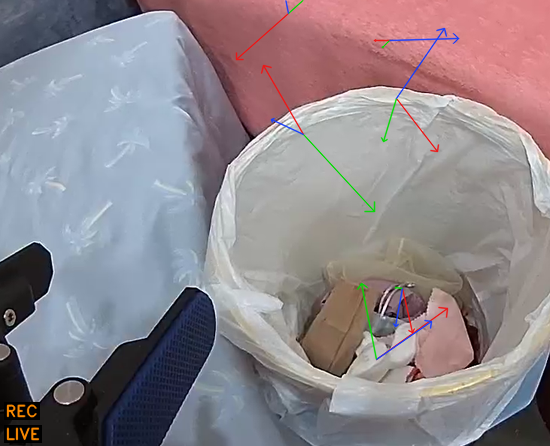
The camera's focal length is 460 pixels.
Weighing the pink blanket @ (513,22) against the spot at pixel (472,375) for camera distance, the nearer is the spot at pixel (472,375).
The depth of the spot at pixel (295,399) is 26.9 centimetres.
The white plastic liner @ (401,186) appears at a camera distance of 41.5 centimetres.
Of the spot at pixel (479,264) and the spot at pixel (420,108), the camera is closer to the spot at pixel (420,108).
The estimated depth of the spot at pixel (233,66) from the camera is 59.8 centimetres.
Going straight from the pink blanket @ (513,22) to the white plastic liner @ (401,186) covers 19.2 centimetres.
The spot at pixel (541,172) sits 28.6 centimetres from the camera.
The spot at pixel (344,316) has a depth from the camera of 43.1 centimetres.
